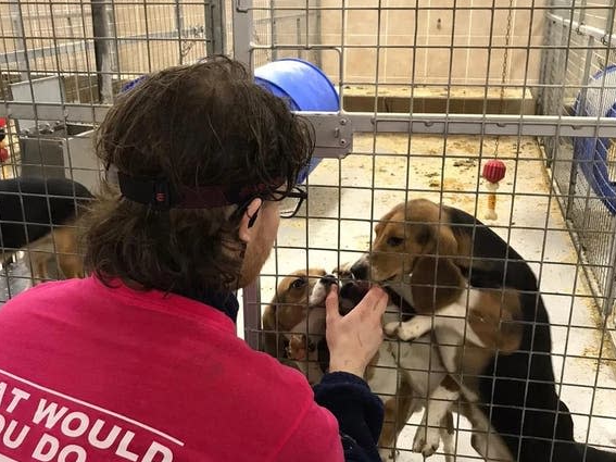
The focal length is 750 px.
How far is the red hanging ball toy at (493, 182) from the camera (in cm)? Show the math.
Edges: (499, 159), (487, 219)
Physical size ≈ 29.0 cm
Size in the image = √((499 - 487)² + (219 - 159)²) = 61 px
Depth = focal length × physical size / size in the image = 750 × 29.0 / 61 = 356.6 cm
